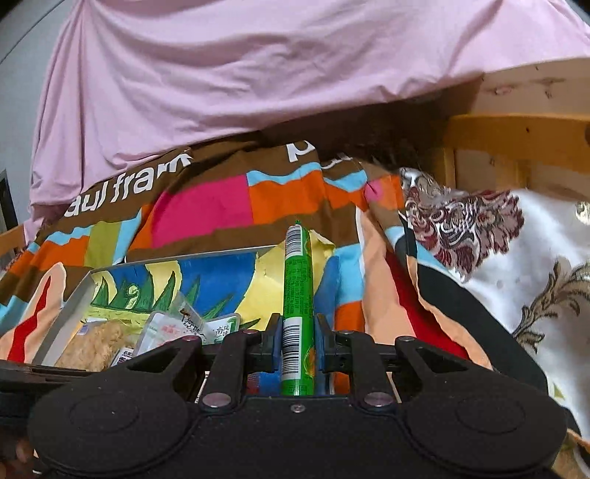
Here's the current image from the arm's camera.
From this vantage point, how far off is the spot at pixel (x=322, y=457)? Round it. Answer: The camera is 4 cm from the spot at pixel (x=322, y=457).
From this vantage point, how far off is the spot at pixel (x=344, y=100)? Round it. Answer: The camera is 38 cm from the spot at pixel (x=344, y=100).
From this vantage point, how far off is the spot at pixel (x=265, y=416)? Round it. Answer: The camera is 5 cm from the spot at pixel (x=265, y=416).
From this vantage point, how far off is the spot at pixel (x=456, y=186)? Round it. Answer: The camera is 43 cm from the spot at pixel (x=456, y=186).
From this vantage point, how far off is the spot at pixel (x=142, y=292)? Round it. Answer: The camera is 30 cm from the spot at pixel (x=142, y=292).
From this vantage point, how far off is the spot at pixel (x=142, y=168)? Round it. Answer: The camera is 44 cm from the spot at pixel (x=142, y=168).
